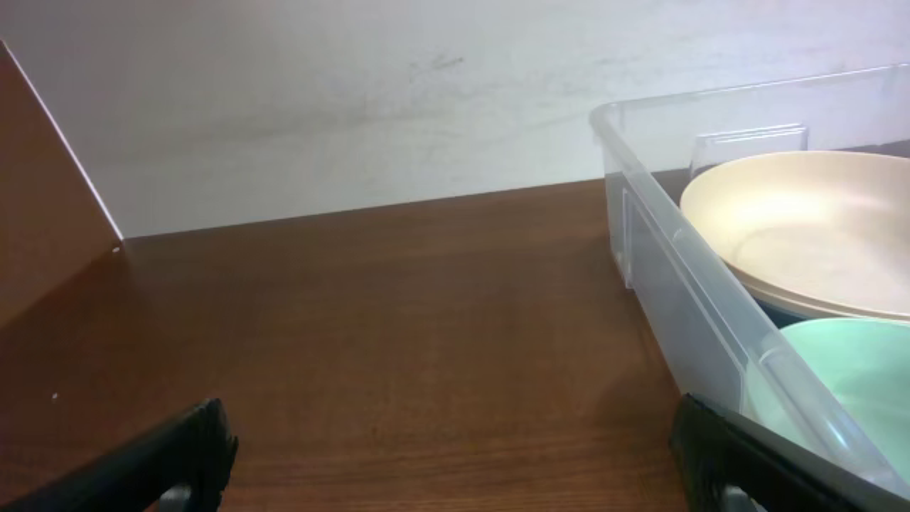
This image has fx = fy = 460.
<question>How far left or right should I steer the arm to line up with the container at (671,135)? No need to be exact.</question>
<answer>right: 191 millimeters</answer>
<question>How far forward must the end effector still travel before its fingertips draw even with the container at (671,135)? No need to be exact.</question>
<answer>343 millimeters</answer>
